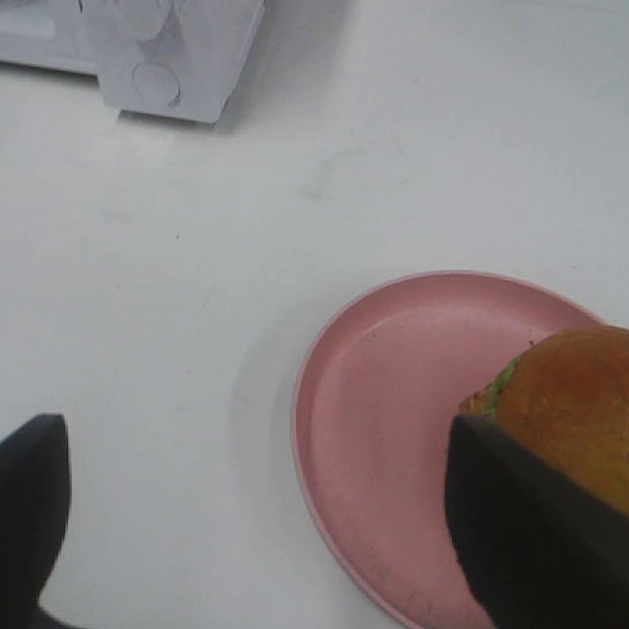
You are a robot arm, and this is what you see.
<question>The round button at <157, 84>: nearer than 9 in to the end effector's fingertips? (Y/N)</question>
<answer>N</answer>
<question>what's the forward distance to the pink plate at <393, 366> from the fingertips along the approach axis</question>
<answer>About 24.3 cm.</answer>
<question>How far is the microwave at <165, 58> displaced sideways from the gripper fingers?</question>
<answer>Around 5.9 cm to the left.</answer>
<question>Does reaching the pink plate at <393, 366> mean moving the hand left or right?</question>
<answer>My answer: right.</answer>
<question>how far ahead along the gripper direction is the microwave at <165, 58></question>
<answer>Around 39.1 cm forward.</answer>
